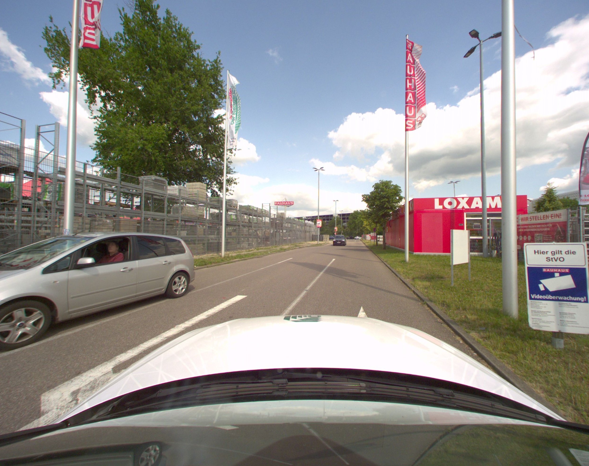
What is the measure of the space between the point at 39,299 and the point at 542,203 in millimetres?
37070

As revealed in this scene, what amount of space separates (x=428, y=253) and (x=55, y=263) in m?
16.1

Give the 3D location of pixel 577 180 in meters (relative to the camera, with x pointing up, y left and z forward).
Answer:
(1.86, -10.14, 7.93)

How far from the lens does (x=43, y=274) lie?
3457 millimetres

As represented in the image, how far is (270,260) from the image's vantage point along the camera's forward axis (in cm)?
1459

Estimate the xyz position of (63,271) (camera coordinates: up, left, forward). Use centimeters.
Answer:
(-59, 364, 371)

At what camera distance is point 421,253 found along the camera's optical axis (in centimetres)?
1433

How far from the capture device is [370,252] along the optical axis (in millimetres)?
21040

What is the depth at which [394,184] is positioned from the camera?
69.5ft

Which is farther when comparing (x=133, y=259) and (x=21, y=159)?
(x=21, y=159)

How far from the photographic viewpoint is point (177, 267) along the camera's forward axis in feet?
18.5

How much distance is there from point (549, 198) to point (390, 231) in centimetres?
1710

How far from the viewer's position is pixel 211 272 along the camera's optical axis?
32.1 feet

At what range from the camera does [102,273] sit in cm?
409

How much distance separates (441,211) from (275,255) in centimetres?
1187

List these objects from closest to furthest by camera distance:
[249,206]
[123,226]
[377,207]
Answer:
[123,226], [377,207], [249,206]

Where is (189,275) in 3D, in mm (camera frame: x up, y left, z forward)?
(-1095, 2733, 6084)

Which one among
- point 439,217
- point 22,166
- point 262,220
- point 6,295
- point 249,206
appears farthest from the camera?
point 262,220

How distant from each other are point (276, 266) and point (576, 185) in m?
12.0

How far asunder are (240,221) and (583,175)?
794 inches

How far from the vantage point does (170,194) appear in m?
13.5

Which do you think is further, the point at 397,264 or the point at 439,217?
the point at 439,217
